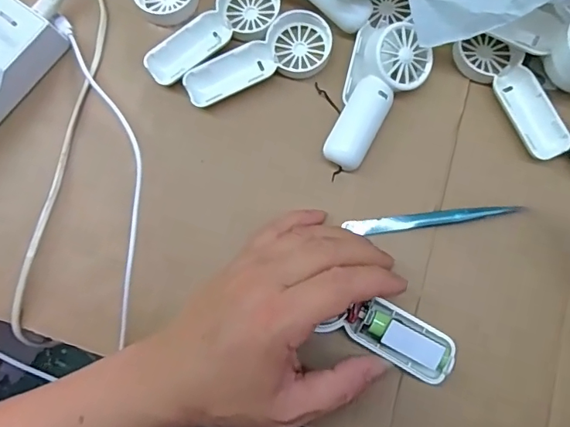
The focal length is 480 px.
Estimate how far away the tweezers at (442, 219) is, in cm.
32.6
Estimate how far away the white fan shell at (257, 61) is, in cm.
35.4
